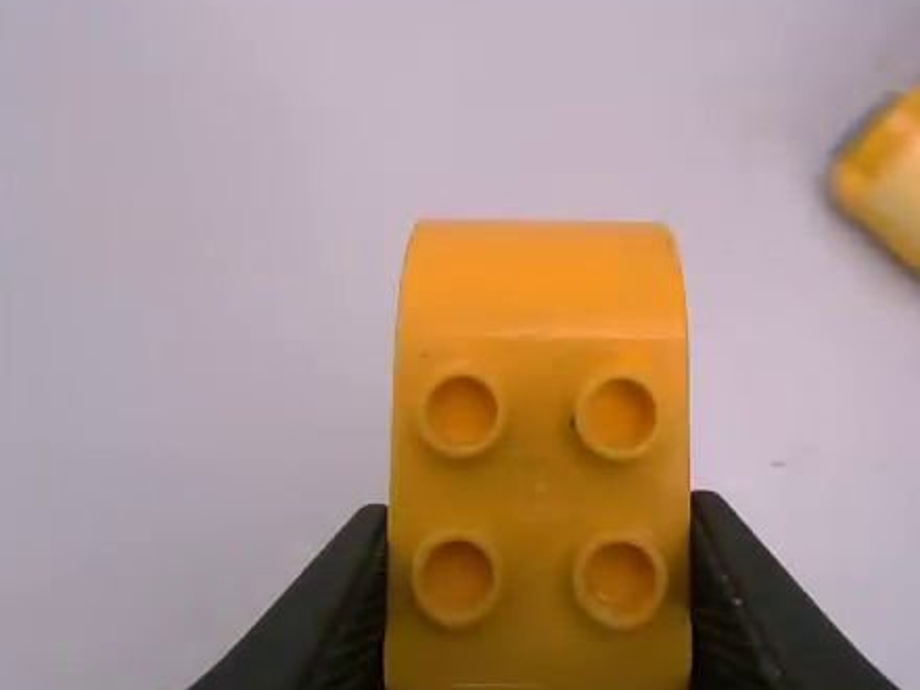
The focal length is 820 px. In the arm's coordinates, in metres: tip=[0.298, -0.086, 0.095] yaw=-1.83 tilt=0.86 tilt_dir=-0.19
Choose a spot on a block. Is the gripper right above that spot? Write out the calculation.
Block: pixel (540, 440)
Spot straight below the gripper: (540, 544)
Error right in the picture ≈ 0.002 m
Error up in the picture ≈ 0.010 m
Picture right, in the arm's axes = (cos(yaw), sin(yaw)) = (cos(-1.83), sin(-1.83)) = (-0.256, -0.967)
Picture up, in the arm's axes = (-sin(yaw), cos(yaw)) = (0.967, -0.256)
Move = error right · picture right + error up · picture up = 0.002 · (-0.256, -0.967) + 0.010 · (0.967, -0.256) = (0.009, -0.004) m
Target = tip + move = (0.298, -0.086) + (0.009, -0.004) = (0.307, -0.090) m
Distance to move = √(0.009² + (-0.004)²) = 0.010 m
Lined up (within 0.02 m)? 0.010 < 0.02, so yes
